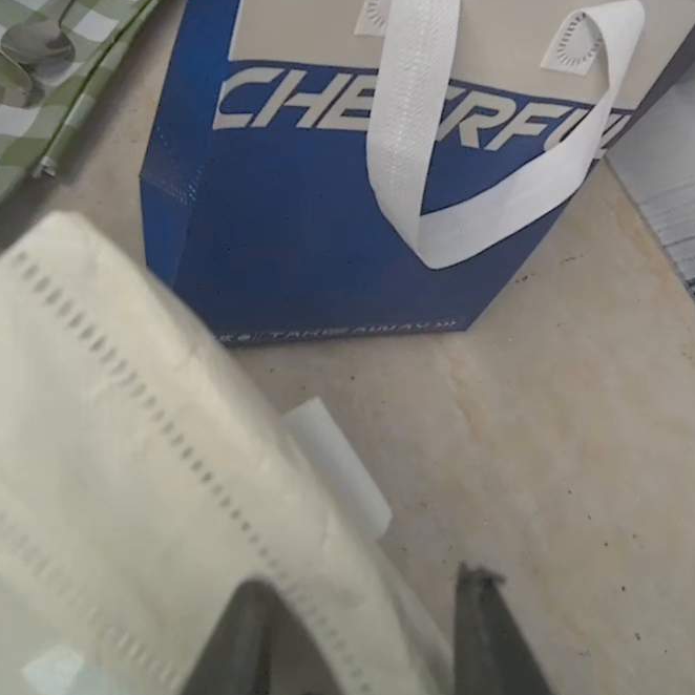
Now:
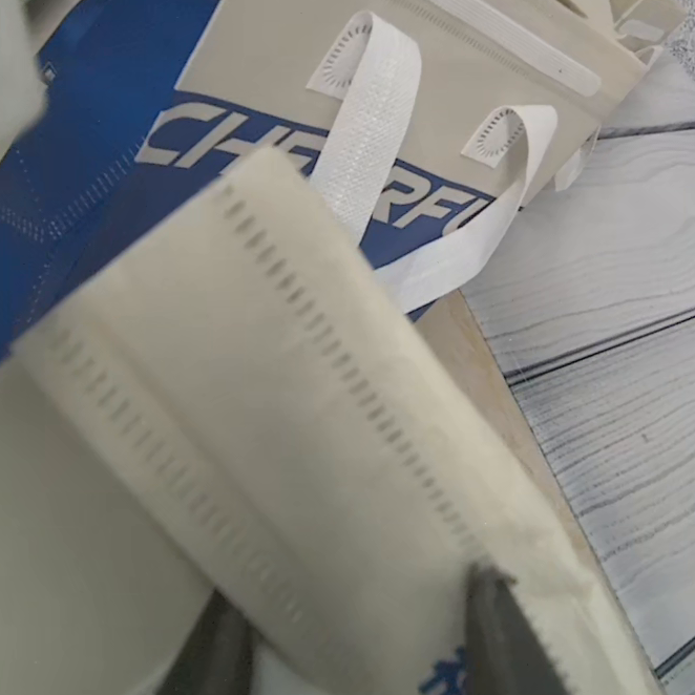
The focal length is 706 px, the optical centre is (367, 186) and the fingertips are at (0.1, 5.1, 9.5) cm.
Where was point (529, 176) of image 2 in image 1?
[616, 81]
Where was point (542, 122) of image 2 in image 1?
[624, 19]
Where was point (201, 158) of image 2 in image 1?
[273, 116]
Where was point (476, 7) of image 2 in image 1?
out of view
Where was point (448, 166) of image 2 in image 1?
[531, 81]
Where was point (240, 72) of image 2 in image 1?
[286, 33]
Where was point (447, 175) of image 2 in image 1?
[532, 91]
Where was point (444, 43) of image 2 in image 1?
out of view
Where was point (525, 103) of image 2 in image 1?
[602, 2]
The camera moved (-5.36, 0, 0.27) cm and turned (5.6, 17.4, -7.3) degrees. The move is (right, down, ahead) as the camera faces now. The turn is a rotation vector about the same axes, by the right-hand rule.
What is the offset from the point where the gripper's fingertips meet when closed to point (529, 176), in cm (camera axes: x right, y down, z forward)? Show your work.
Same point in image 1: (616, 81)
Lens distortion: small
Corrected for the turn = (616, 81) rotated by (-5.6, -17.4, 7.3) degrees = (398, 172)
Parallax in x = 398 − 529 = -131 px
Pixels from centre = 398 − 367 = 31 px
Depth = (focal length × move right − pixels from centre × move ahead) ÷ parallax = (706 × (-5.36) − 31 × 0.27) ÷ (-131) = (-3784.16 − 8.37) ÷ (-131) = -3792.53 ÷ (-131) = 29.0 cm
Right of the camera = (x − centre x) × depth ÷ focal length = (529 − 367) × 29.0 ÷ 706 = 6.7 cm
Down from the camera = (y − centre y) × depth ÷ focal length = (176 − 186) × 29.0 ÷ 706 = -0.4 cm
From the fingertips = (right, down, depth) − fingertips = (6.7, -0.4, 29.0) − (0.1, 5.1, 9.5) = (6.6, -5.5, 19.5) cm
Between the fingers? no
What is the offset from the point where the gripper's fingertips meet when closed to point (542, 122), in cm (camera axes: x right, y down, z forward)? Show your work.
Same point in image 1: (624, 19)
Lens distortion: small
Corrected for the turn = (624, 19) rotated by (-5.6, -17.4, 7.3) degrees = (410, 117)
Parallax in x = 410 − 542 = -132 px
Pixels from centre = 410 − 367 = 43 px
Depth = (focal length × move right − pixels from centre × move ahead) ÷ parallax = (706 × (-5.36) − 43 × 0.27) ÷ (-132) = (-3784.16 − 11.61) ÷ (-132) = -3795.77 ÷ (-132) = 28.8 cm
Right of the camera = (x − centre x) × depth ÷ focal length = (542 − 367) × 28.8 ÷ 706 = 7.1 cm
Down from the camera = (y − centre y) × depth ÷ focal length = (122 − 186) × 28.8 ÷ 706 = -2.6 cm
From the fingertips = (right, down, depth) − fingertips = (7.1, -2.6, 28.8) − (0.1, 5.1, 9.5) = (7.0, -7.7, 19.3) cm
Between the fingers? no
